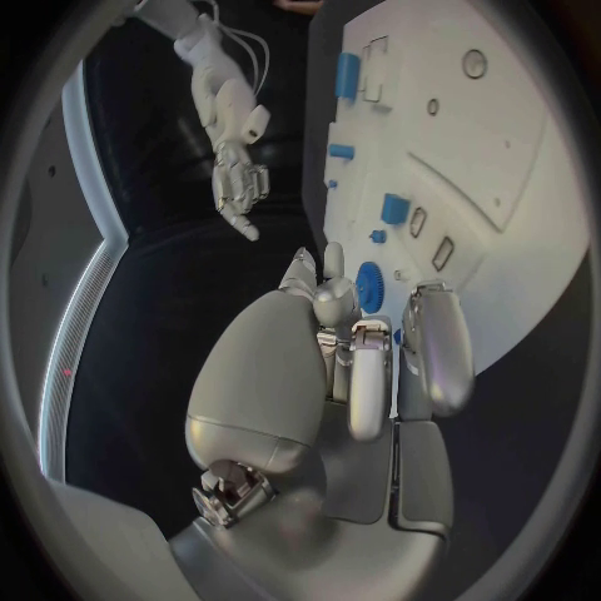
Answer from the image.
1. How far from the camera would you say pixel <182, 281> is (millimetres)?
740 millimetres
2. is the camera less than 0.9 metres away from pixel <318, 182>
Yes
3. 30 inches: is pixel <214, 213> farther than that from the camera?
Yes
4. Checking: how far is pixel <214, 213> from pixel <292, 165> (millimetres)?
588 millimetres
